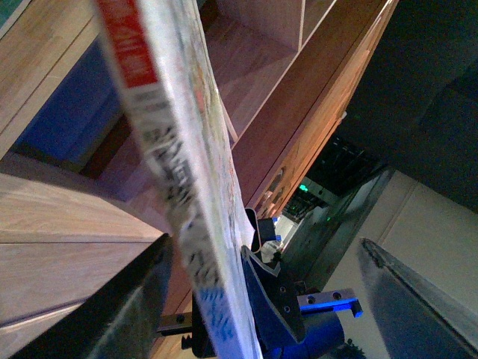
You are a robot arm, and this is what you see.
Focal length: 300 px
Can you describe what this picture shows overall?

A long, pale object with a row of dark and reddish marks along one edge is close to the camera, with blurry gripper fingers near the bottom. Behind it are wooden surfaces that look like shelving, along with some black and blue equipment. The far background on the right is mostly dark.

What vertical jog, in the gripper frame, puts the fingertips in line with the point at x=179, y=171?

Up by 0.035 meters.

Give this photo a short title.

Close-up beside wooden shelving

teleop check: sideways distance from claw to the point at x=179, y=171?

Left by 0.023 meters.

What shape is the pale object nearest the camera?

A long, narrow strip

